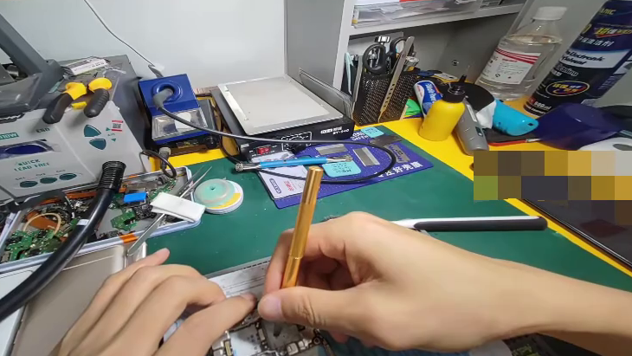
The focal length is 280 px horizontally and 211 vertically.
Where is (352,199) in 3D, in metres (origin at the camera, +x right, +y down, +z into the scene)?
(0.035, 0.028, 0.325)

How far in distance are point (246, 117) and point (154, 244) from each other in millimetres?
212

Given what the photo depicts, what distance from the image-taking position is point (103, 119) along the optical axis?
22.5 centimetres

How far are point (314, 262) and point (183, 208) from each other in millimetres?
143

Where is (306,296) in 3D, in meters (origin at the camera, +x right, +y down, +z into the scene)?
(-0.008, 0.078, 0.168)

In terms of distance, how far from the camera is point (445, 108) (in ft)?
1.21

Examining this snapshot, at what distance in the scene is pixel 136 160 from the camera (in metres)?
0.28

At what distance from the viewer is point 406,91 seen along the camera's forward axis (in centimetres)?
39.8

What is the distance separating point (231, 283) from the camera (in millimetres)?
213

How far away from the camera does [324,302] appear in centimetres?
16.2

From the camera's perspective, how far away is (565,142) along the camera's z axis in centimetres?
40.8

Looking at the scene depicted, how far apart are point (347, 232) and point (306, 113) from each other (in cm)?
23.8

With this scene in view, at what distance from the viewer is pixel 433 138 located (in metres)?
0.41

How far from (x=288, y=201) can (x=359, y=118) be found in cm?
20.3

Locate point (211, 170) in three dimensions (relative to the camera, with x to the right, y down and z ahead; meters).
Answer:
(-0.129, -0.011, 0.330)

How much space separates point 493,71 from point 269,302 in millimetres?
533

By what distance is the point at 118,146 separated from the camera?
0.26 metres
